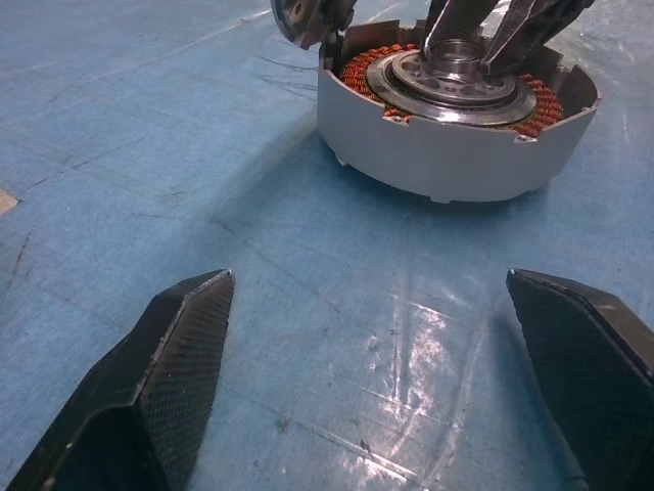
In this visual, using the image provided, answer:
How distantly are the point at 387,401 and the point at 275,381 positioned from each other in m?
0.026

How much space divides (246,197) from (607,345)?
0.347 feet

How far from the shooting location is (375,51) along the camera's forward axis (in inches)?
6.19

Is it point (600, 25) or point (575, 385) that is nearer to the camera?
point (575, 385)

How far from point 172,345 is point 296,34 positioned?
0.326 feet

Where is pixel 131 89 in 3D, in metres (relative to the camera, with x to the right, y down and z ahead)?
(-0.090, -0.072, 0.182)

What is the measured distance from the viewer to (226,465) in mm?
80

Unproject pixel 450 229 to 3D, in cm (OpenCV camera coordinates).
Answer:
(4.0, -0.6, 13.1)

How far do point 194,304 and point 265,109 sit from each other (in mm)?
122

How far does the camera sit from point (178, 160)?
147 mm

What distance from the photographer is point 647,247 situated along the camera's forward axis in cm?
13.0

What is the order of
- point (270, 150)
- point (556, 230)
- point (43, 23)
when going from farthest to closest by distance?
1. point (43, 23)
2. point (270, 150)
3. point (556, 230)

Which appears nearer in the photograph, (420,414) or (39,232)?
(420,414)

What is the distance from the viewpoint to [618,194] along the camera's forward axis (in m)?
0.150

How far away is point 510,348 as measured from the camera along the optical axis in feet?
0.336

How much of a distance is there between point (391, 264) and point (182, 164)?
8.4 cm

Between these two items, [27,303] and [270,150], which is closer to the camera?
[27,303]

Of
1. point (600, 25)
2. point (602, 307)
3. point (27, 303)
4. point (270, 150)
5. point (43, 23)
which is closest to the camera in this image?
point (602, 307)

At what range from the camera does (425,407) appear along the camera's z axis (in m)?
0.091

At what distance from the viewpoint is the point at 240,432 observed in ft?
0.278

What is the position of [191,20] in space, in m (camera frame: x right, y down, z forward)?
(-0.085, -0.141, 0.247)

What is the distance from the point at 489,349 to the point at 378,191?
0.214ft

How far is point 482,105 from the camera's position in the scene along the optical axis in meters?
0.128
